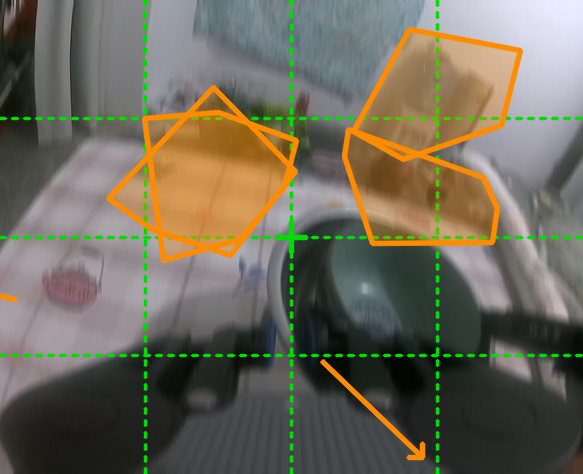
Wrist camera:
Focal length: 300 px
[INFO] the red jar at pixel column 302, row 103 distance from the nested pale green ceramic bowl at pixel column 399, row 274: 176.6 cm
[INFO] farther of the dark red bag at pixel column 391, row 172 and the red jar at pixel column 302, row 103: The red jar
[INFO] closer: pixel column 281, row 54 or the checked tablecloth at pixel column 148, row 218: The checked tablecloth at pixel column 148, row 218
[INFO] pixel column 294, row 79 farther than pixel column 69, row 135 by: 63.8 cm
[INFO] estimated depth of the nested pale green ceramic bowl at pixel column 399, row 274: 20.7 cm
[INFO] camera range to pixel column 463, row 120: 162.0 cm
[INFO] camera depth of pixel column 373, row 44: 154.8 cm
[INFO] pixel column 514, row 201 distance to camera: 58.8 cm
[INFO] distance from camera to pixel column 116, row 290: 25.4 cm
